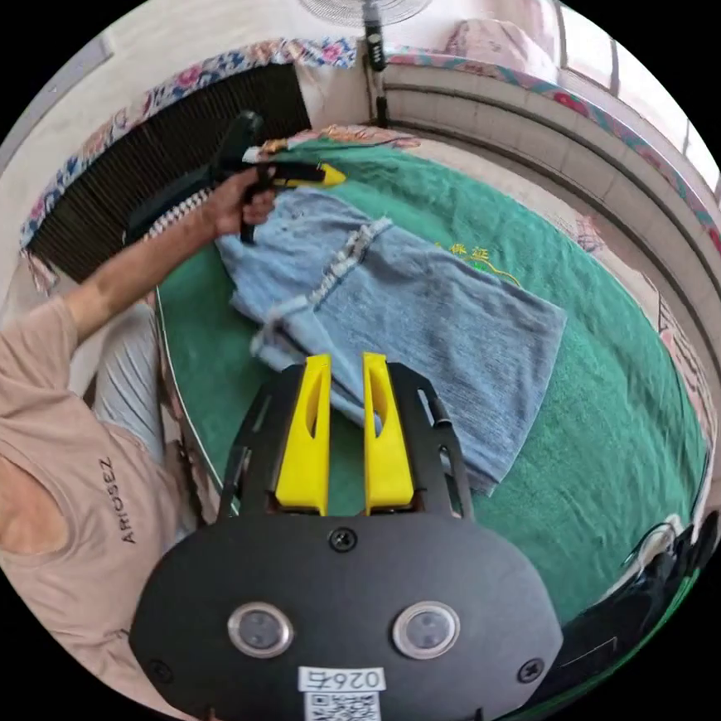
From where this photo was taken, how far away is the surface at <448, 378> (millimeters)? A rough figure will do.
It's 265 millimetres away.
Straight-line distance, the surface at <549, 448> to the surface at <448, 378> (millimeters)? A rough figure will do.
Roughly 168 millimetres.
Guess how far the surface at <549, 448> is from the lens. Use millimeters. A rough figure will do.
227 millimetres or so.
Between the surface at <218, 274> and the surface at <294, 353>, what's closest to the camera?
The surface at <294, 353> is the nearer one.
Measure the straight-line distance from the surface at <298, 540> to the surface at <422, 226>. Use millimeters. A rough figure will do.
About 487 millimetres, straight-line.
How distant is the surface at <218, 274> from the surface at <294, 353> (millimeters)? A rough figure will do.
Close to 287 millimetres.
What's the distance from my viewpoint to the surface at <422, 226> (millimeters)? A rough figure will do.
Around 402 millimetres.
